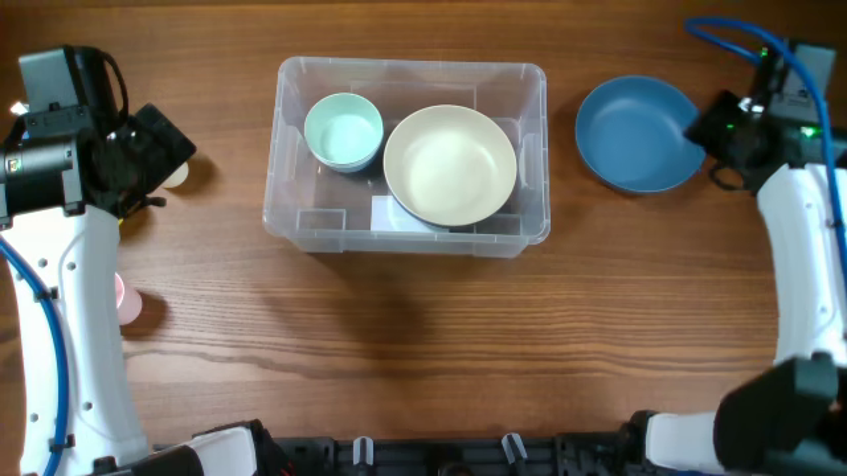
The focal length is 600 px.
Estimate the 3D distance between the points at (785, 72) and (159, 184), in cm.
61.2
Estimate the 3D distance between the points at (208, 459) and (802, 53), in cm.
66.1
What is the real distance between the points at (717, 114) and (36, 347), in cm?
69.0
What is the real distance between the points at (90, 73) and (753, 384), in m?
0.571
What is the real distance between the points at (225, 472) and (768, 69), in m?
0.662
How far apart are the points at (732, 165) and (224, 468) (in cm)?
64.4
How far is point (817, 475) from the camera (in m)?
0.440
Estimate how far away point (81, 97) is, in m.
0.474
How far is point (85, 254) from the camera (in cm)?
40.9
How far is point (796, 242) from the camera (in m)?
0.475
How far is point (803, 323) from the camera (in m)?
0.438
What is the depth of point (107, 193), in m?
0.450
